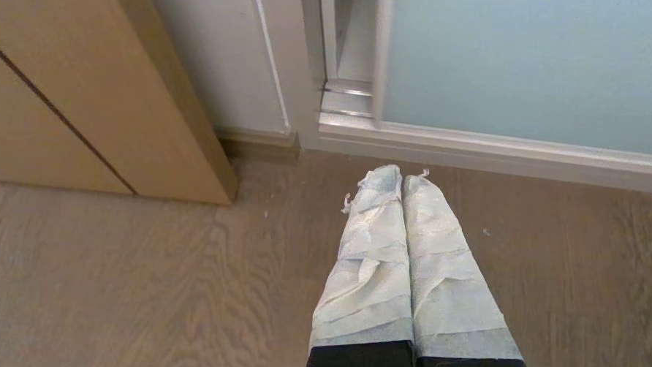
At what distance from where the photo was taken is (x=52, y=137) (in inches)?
25.20

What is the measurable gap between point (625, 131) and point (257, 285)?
1.999ft

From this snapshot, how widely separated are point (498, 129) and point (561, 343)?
0.343m

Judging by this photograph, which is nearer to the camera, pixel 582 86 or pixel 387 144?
pixel 582 86

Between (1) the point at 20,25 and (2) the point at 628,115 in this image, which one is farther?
(2) the point at 628,115

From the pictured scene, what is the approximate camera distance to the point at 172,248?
775 millimetres

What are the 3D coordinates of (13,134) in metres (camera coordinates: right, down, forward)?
(-0.411, -0.064, 0.647)

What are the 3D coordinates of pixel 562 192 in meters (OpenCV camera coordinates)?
(0.408, 0.016, 0.791)

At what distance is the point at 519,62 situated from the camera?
0.599 meters

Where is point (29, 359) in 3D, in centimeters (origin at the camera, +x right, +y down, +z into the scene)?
(-43.9, 26.2, 71.2)

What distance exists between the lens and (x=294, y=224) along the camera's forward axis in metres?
0.784

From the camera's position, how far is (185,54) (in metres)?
0.633

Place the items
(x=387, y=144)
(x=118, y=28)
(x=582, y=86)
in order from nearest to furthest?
1. (x=118, y=28)
2. (x=582, y=86)
3. (x=387, y=144)

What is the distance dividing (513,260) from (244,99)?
489 millimetres

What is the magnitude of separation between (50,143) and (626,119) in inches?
31.83

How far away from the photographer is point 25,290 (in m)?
0.758

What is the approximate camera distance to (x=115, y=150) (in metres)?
0.650

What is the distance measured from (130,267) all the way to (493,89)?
24.18 inches

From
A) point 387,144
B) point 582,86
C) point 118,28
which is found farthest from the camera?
point 387,144

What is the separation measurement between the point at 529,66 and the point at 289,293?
47.1 cm

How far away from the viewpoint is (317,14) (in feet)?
2.196

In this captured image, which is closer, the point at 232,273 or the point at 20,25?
the point at 20,25

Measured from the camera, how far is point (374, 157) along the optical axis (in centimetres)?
83.1
